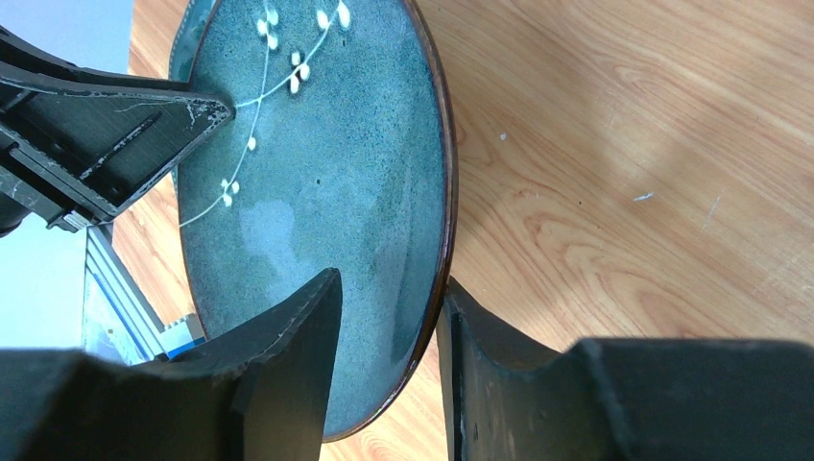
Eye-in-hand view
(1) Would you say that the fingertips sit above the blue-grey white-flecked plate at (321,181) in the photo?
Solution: no
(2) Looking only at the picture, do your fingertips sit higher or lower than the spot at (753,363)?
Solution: higher
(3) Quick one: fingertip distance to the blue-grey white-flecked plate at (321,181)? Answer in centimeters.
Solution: 6 centimeters
